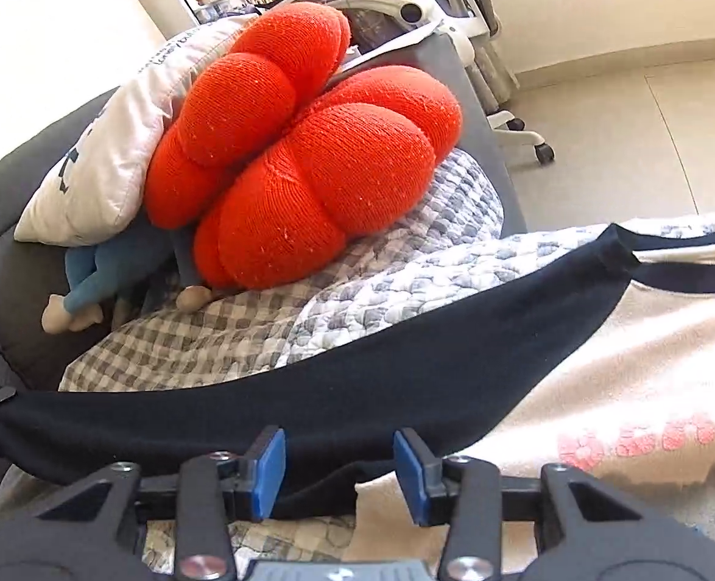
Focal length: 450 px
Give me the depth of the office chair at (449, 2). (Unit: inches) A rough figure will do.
40in

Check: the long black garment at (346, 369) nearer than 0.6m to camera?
Yes

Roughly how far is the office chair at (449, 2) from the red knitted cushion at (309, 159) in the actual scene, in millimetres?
930mm

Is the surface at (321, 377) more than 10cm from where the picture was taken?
Yes

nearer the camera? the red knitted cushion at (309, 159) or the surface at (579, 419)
The surface at (579, 419)

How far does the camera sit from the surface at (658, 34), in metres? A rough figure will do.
1.37m

